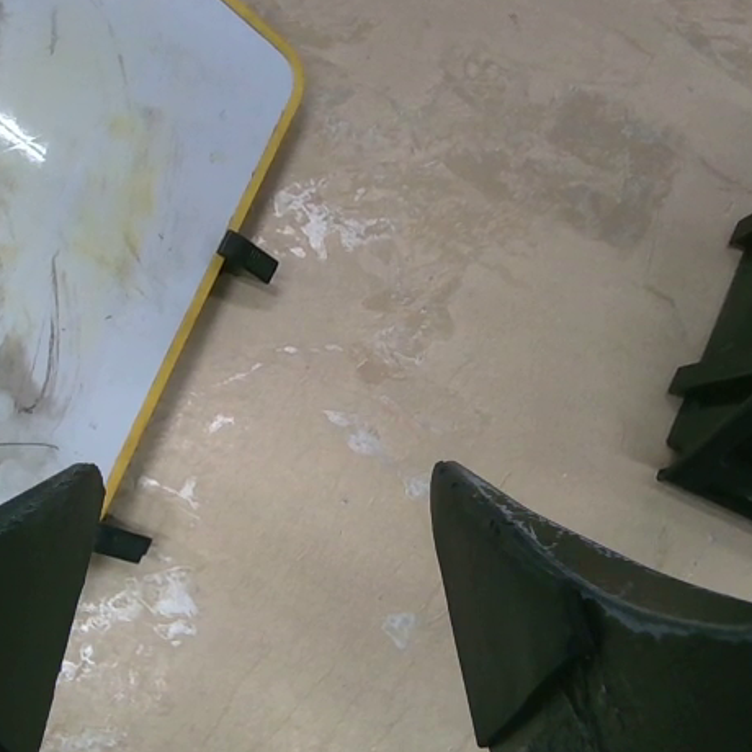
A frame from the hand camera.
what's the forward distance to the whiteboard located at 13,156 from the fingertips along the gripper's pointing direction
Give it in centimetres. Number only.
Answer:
16.0
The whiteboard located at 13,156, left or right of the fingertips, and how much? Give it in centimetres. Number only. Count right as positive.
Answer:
-10.8
